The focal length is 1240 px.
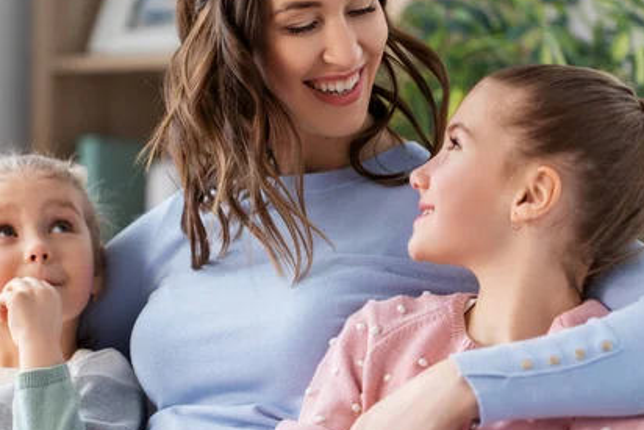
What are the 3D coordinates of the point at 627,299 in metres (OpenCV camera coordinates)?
(0.30, 0.08, 1.22)

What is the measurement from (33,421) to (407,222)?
0.49m

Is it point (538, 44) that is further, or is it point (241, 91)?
point (538, 44)

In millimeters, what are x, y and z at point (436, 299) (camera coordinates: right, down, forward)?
(122, 90, 1324)

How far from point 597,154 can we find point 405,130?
128cm

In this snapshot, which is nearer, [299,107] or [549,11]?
[299,107]

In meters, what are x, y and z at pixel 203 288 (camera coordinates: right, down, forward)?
(-0.14, 0.09, 1.48)

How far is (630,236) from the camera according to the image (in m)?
1.26

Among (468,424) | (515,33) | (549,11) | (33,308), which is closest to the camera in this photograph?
(468,424)

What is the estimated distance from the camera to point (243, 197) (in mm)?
1537

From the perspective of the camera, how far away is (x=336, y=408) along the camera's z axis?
1.24m

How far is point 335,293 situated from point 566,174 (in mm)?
307

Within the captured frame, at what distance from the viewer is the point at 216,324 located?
1438 millimetres

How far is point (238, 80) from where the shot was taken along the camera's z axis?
57.9 inches

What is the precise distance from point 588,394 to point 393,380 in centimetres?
22

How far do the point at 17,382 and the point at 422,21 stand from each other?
1426 millimetres

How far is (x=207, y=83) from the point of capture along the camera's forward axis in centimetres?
149

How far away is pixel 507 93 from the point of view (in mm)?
1285

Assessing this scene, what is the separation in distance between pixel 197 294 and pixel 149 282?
14 cm

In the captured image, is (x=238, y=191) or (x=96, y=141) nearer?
(x=238, y=191)

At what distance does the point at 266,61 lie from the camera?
1481 millimetres

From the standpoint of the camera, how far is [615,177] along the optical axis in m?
1.23

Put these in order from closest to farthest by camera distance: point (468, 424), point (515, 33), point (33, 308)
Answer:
point (468, 424) < point (33, 308) < point (515, 33)
